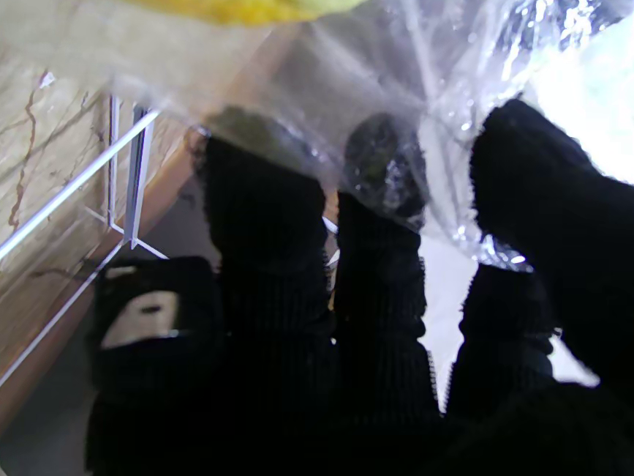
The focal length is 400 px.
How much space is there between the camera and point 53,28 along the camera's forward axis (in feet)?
0.534

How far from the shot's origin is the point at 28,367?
42.4 centimetres

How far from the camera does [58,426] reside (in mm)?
432

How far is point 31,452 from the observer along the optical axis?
427 millimetres

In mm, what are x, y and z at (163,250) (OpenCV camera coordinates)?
(-167, 14, 454)

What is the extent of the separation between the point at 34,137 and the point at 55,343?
0.304m

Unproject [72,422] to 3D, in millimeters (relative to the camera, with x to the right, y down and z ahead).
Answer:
(-249, 189, 433)

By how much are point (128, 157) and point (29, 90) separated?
0.165 meters

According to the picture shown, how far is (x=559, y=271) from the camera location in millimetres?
64

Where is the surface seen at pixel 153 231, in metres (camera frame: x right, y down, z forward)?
(-0.178, -0.008, 0.454)

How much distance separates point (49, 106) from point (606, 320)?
232mm

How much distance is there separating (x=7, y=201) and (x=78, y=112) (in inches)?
2.35

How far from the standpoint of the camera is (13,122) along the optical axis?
0.595 ft

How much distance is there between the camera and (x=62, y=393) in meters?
0.434

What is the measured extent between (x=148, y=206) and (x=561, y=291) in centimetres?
44.9

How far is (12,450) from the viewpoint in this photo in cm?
42.5

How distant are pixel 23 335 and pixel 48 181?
232mm

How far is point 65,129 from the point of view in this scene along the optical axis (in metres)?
0.224
